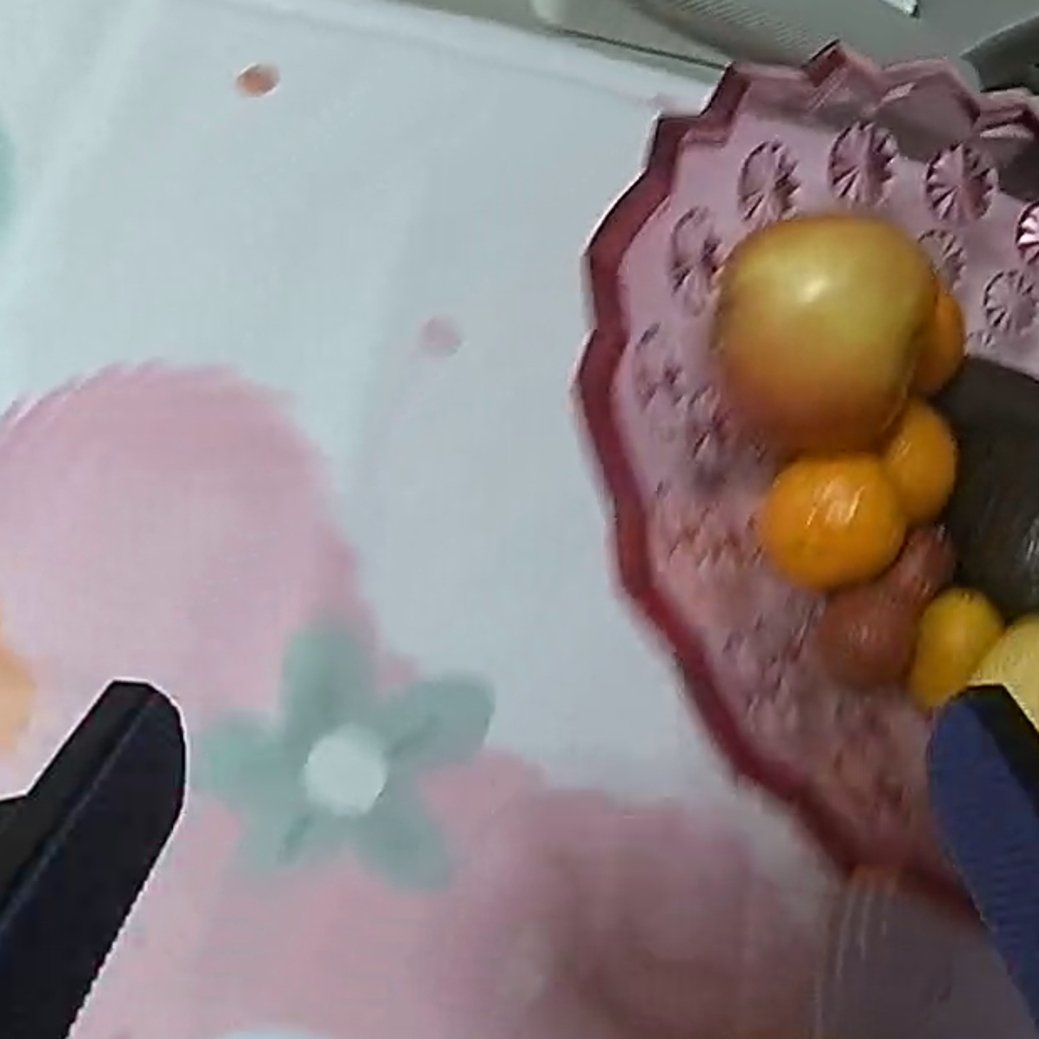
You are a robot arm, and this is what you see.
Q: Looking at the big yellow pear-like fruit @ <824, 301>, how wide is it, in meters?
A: 0.055 m
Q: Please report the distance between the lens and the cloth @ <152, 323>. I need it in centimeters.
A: 28.3 cm
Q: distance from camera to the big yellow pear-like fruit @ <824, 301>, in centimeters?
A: 24.6 cm
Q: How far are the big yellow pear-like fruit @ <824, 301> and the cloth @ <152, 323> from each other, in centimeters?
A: 18.5 cm
